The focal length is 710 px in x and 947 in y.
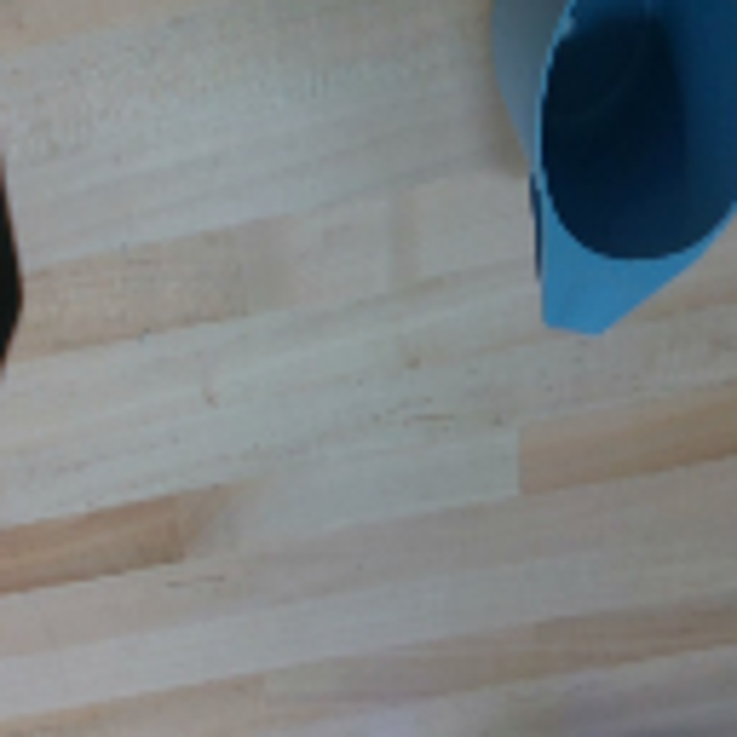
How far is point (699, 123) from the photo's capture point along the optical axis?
0.269 metres

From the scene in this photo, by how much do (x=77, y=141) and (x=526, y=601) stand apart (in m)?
0.305

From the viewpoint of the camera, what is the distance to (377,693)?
0.450 metres

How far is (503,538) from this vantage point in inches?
16.01

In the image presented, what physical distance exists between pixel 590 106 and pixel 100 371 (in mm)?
254

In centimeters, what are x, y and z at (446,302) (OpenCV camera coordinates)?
(3.8, -2.4, 35.1)

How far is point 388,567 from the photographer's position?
413mm

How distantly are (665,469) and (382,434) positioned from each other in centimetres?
15.5

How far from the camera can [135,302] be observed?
0.347 meters

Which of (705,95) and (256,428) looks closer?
(705,95)

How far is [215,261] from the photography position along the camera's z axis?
340mm

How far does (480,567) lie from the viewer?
1.358 ft

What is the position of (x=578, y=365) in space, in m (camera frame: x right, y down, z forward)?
(0.107, 0.000, 0.366)

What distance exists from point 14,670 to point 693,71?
0.438 meters

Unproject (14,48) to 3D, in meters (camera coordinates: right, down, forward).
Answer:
(-0.150, -0.100, 0.302)

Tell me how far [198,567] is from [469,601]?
0.159 meters

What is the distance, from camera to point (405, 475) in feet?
1.278

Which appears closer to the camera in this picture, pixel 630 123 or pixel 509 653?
pixel 630 123

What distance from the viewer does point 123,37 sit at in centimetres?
30.1

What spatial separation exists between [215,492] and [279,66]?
0.177 meters
